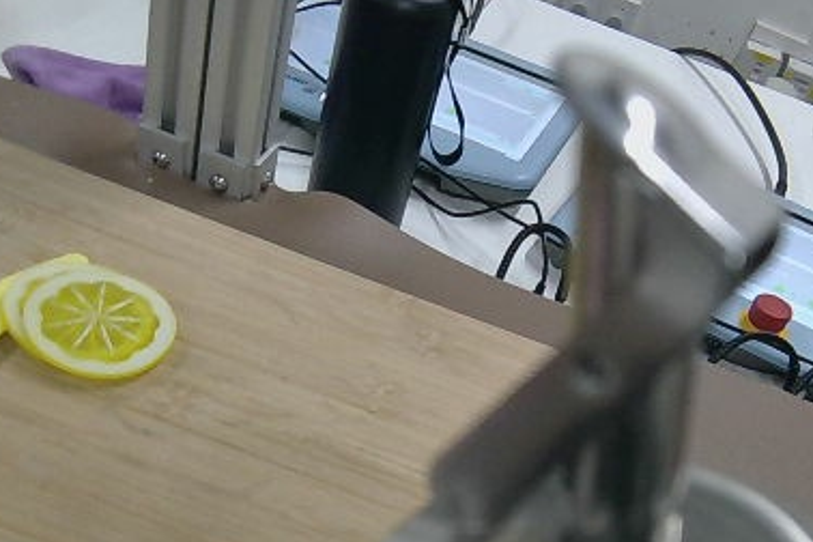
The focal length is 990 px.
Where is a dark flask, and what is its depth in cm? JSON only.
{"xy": [401, 9], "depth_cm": 59.1}
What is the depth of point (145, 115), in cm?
50.7
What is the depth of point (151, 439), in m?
0.378
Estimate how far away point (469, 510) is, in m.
0.152
